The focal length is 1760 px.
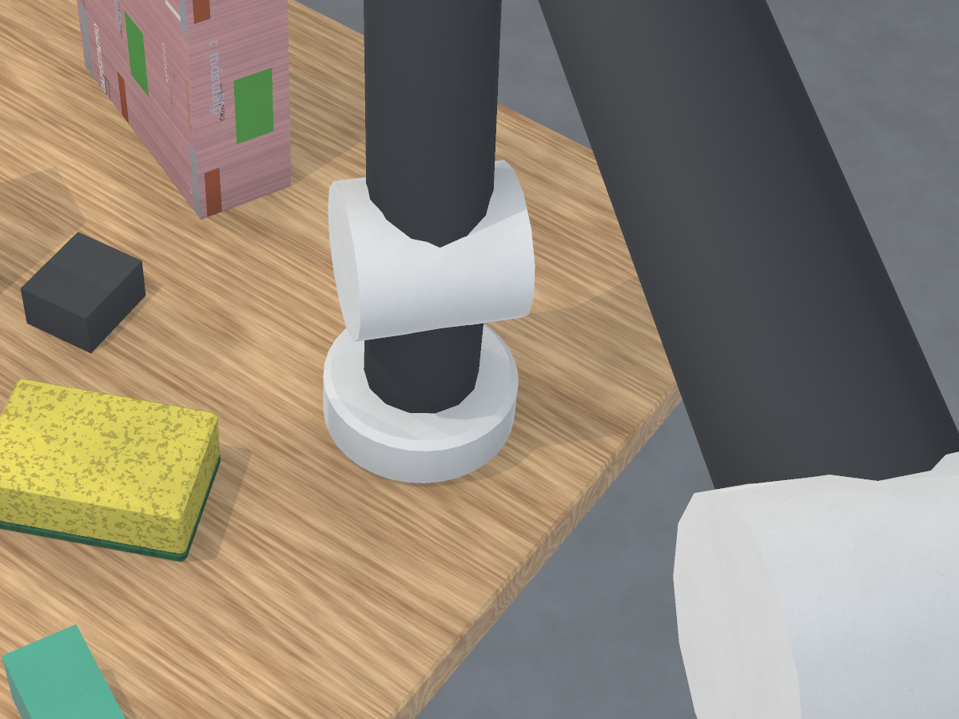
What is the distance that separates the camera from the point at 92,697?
79.4 cm

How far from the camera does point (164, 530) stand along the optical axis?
2.859 feet

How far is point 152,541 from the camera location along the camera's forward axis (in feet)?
2.889

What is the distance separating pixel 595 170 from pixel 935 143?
1257 millimetres

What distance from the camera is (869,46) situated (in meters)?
2.369

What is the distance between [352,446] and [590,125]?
0.457m

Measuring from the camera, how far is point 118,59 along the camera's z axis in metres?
1.072

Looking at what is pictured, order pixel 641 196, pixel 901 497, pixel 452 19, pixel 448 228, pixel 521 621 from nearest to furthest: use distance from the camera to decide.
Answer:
pixel 901 497, pixel 641 196, pixel 452 19, pixel 448 228, pixel 521 621

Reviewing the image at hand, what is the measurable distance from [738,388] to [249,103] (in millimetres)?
630

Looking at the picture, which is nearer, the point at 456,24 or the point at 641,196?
the point at 641,196

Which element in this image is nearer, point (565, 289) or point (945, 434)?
point (945, 434)

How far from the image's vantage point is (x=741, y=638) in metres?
0.405

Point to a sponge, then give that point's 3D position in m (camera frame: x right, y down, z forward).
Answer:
(105, 469), at (-0.186, 0.055, 0.878)

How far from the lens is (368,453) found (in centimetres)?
92.2

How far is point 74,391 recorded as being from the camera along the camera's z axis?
0.910m

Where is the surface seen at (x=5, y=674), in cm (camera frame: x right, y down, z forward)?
(-22.6, 15.0, 84.2)

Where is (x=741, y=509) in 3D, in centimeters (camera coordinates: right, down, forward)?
(5.9, 3.4, 39.8)

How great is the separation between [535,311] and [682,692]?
0.766m
